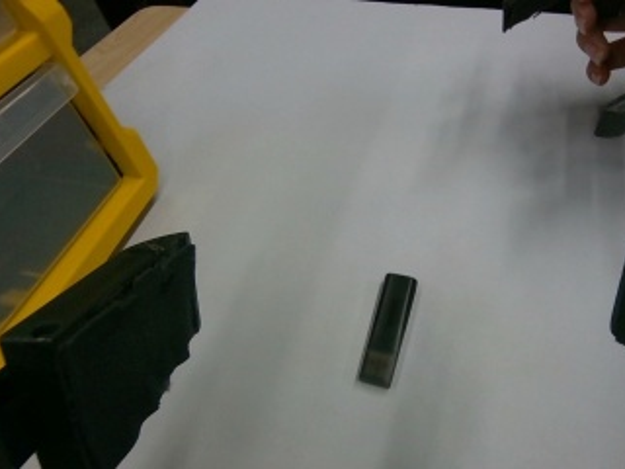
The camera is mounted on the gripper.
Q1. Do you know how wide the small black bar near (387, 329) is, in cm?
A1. roughly 1.6 cm

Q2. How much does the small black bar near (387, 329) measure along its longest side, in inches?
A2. Around 2.4 in, longest side.

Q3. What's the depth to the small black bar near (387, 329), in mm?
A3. Close to 218 mm.

